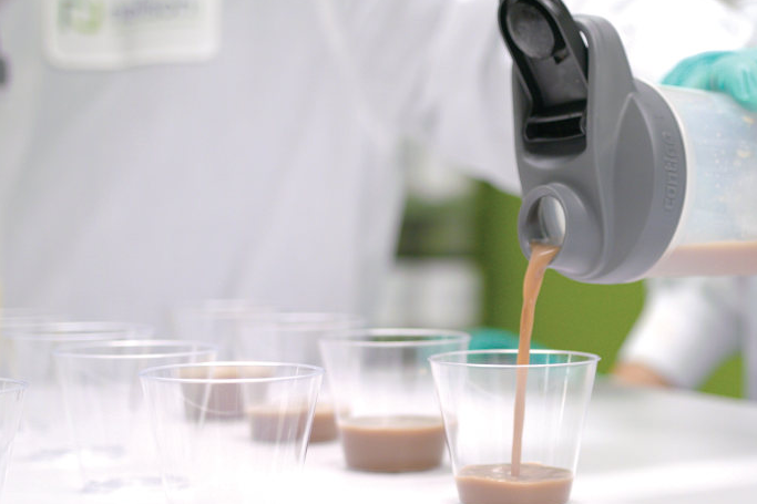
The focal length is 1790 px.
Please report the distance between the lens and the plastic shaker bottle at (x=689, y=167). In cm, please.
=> approximately 73.8 centimeters
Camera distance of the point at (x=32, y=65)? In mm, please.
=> approximately 1185 millimeters
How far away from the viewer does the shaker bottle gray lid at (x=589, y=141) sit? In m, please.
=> approximately 0.729 meters
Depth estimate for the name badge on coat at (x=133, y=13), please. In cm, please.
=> approximately 120.6 centimeters
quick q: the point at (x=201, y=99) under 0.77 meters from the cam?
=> no
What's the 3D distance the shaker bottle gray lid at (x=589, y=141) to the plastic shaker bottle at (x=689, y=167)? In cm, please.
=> approximately 4.5 centimeters
